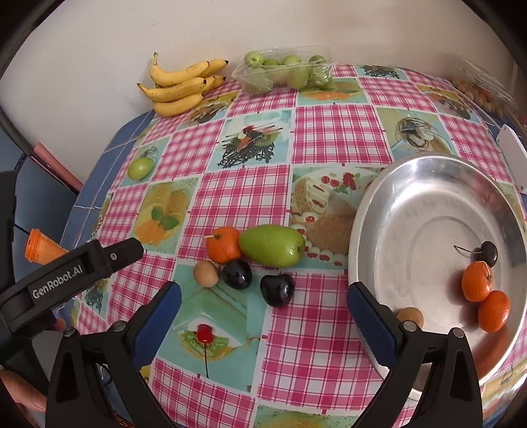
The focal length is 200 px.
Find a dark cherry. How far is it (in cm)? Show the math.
Pixel: (277, 288)
Edge pixels: (261, 291), (294, 289)
Apparent span = √((294 − 261)² + (291 − 289)²) = 33 px
Physical span ≈ 2.6 cm
Depth = focal length × physical span ÷ apparent span = 200 × 2.6 ÷ 33 = 15.8 cm
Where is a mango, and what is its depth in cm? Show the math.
Pixel: (273, 246)
Edge pixels: (238, 239), (304, 250)
Apparent span = √((304 − 238)² + (250 − 239)²) = 67 px
Physical span ≈ 5.6 cm
Depth = focal length × physical span ÷ apparent span = 200 × 5.6 ÷ 67 = 16.7 cm
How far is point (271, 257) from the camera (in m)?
0.159
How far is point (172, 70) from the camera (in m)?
0.374
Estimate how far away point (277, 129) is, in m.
0.260
